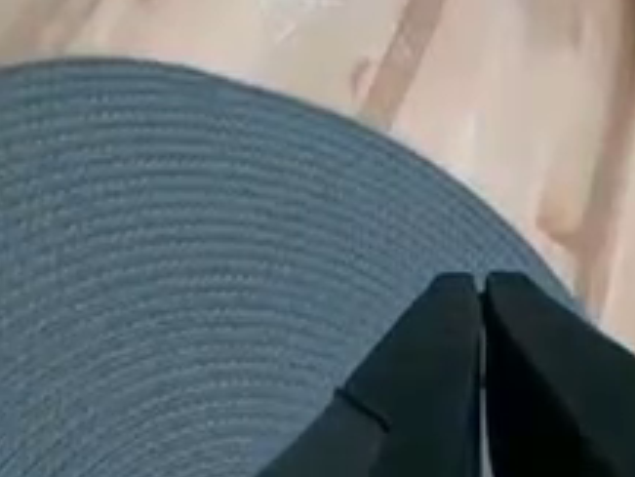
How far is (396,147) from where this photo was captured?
1.075 ft

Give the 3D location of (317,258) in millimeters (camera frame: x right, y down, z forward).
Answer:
(1, 6, 299)

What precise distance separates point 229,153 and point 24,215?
65 mm

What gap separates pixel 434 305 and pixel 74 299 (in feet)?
0.582

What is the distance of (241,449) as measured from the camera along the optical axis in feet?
0.884

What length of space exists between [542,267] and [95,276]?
16.6 cm

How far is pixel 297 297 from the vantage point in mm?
291

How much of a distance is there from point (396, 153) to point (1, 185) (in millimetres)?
133

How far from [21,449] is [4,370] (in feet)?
0.065

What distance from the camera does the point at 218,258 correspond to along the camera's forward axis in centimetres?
28.1

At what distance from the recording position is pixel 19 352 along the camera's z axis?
246 millimetres

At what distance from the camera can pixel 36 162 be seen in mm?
261

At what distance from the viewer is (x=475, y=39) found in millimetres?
368

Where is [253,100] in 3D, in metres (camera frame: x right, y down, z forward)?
(-0.020, -0.044, 0.302)

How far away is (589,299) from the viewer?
0.357m

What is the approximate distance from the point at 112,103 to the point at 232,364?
3.25 inches

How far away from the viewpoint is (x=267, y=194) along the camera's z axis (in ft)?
0.970

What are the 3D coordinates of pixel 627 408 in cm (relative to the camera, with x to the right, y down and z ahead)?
(2.4, 1.3, 7.2)

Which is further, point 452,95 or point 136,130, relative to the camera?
point 452,95
